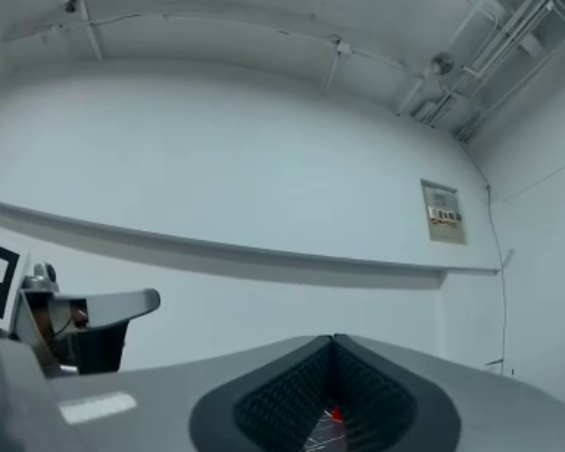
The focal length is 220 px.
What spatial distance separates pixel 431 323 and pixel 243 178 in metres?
1.635

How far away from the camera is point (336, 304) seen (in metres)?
1.284

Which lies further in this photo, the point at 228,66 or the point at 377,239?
the point at 228,66

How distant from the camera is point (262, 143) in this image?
1.472 meters

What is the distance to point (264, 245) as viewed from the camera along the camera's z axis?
1216 millimetres

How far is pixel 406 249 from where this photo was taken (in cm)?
130.1

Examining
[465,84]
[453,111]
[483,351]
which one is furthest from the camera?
[453,111]

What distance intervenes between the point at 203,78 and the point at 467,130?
2.629 meters

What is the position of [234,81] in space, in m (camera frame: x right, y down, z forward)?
(-0.440, -1.184, 1.684)

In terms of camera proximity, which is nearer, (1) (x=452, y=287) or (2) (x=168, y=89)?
(1) (x=452, y=287)

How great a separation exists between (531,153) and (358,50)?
5.723ft

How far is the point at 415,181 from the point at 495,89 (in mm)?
1499

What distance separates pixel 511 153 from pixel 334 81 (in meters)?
1.828

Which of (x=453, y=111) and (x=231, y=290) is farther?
(x=453, y=111)

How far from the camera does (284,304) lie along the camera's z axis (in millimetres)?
1256

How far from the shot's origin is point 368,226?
1.335m

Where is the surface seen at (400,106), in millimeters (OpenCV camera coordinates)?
(1078, -1157, 1749)

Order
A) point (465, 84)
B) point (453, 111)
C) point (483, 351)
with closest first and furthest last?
1. point (483, 351)
2. point (465, 84)
3. point (453, 111)

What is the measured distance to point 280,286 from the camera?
1291 mm

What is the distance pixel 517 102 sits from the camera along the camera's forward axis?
1.190m

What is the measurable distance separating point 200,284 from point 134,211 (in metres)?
0.557

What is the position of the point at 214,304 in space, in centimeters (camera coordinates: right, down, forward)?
(-39.0, 42.8, 121.3)

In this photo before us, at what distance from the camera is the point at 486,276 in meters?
1.345
